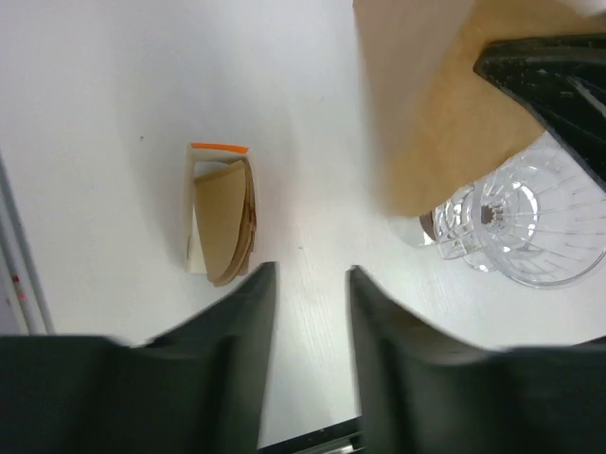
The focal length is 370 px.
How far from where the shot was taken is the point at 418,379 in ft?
0.165

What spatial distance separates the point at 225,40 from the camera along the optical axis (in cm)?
42.6

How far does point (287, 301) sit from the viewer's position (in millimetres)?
438

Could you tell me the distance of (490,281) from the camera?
460mm

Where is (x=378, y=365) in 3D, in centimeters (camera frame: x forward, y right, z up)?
(8.0, 1.5, -3.0)

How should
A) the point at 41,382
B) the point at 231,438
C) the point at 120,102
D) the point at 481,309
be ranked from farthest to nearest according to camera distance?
the point at 481,309
the point at 120,102
the point at 231,438
the point at 41,382

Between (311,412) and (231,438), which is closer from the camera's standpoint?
(231,438)

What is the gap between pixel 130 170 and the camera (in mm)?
419

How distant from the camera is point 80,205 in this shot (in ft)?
1.360

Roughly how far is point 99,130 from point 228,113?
146mm

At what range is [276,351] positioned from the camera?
437 millimetres

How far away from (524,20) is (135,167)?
1.301 feet

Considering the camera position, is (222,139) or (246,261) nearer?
(246,261)

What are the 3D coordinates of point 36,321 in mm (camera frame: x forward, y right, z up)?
(414, -307, -106)

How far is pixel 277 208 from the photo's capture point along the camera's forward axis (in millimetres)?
435

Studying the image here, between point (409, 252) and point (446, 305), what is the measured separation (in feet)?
0.271

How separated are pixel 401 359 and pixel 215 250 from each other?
0.357 m
